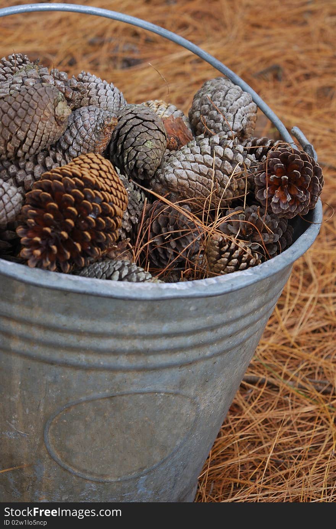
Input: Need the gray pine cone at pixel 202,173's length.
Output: about 3.6 in
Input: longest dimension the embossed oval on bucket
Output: about 4.8 in
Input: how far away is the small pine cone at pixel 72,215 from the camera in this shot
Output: about 23.9 in
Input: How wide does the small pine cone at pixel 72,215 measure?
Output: about 2.9 in
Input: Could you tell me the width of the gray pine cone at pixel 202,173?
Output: about 2.4 in
